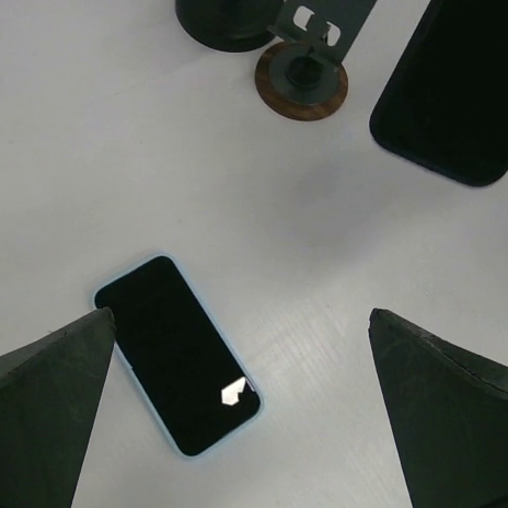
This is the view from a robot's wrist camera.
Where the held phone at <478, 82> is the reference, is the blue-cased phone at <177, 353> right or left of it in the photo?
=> left
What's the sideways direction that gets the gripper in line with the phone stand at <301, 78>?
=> right
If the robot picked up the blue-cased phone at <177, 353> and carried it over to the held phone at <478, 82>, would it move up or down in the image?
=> up
